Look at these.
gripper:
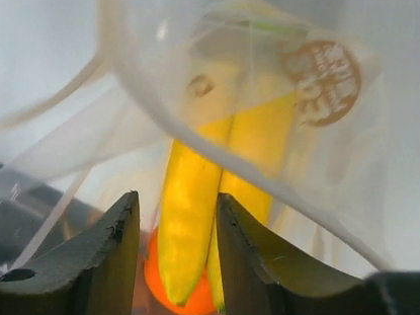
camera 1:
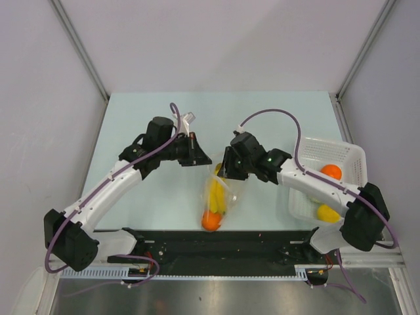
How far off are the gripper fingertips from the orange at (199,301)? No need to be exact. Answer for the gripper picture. 6 inches.
